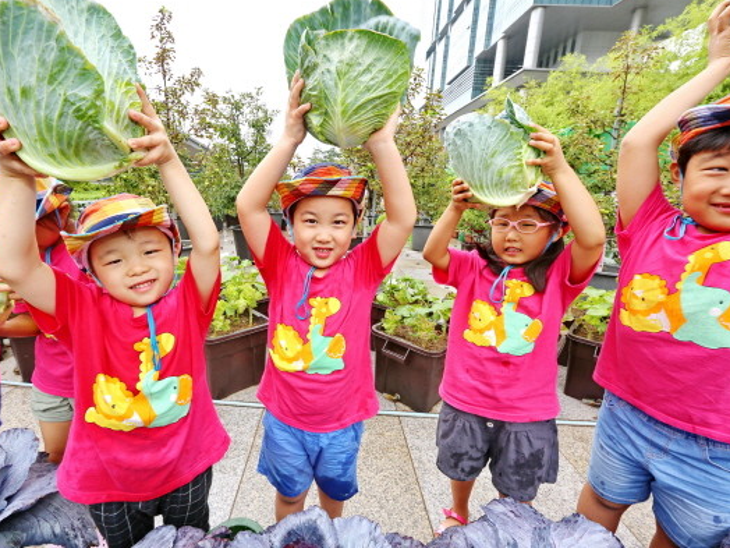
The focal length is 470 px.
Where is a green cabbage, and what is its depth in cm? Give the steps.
Pixel: (495, 155)
Edges: (470, 113), (523, 202)
Span in pixels = √((523 - 470)² + (202 - 113)²) = 104 px
Actual span ≈ 21.7 cm
Distance = focal length · actual span / span in pixels = 470 · 21.7 / 104 = 98.1 cm
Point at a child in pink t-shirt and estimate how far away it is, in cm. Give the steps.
Pixel: (321, 310)
Edges: (296, 511), (300, 80)
Span in pixels = √((300 - 296)² + (511 - 80)²) = 431 px
Actual span ≈ 99.7 cm
Distance = focal length · actual span / span in pixels = 470 · 99.7 / 431 = 108.7 cm
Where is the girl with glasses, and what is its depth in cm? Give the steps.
Pixel: (510, 329)
Edges: (466, 522), (546, 131)
Span in pixels = √((546 - 466)² + (522 - 131)²) = 399 px
Actual span ≈ 95.8 cm
Distance = focal length · actual span / span in pixels = 470 · 95.8 / 399 = 112.8 cm
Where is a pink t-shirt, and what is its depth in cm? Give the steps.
Pixel: (134, 395)
Edges: (128, 306), (145, 498)
Span in pixels = √((145 - 128)² + (498 - 306)²) = 193 px
Actual span ≈ 37.8 cm
Distance = focal length · actual span / span in pixels = 470 · 37.8 / 193 = 92.1 cm
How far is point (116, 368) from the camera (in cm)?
92.4
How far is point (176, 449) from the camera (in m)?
0.947
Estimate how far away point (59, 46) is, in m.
0.579
